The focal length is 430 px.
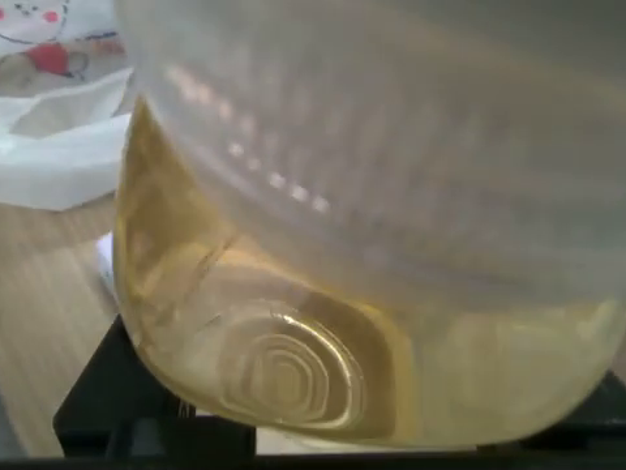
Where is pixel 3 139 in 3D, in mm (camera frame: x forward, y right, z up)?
(347, -269, 84)

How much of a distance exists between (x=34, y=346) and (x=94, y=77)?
0.889ft

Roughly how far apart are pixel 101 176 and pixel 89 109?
4.81 inches

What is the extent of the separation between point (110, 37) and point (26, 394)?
325 millimetres

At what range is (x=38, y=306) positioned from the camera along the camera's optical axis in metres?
0.31

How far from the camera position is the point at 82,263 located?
33.9cm

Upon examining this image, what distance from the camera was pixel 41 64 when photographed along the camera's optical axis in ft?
1.23

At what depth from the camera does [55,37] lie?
365 millimetres

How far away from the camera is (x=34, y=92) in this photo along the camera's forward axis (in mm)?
384

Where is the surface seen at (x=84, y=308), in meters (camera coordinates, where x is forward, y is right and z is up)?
(0.324, -0.182, -0.059)

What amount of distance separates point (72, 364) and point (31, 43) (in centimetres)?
28.2

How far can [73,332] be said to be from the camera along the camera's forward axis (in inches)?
12.34

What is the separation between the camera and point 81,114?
0.40 m

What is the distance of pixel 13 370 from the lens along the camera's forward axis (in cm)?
28.9

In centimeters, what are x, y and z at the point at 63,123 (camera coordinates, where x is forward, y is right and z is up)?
(38.6, -23.8, 10.7)

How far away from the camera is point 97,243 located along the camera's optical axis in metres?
0.35

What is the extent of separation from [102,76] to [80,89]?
2.7 cm
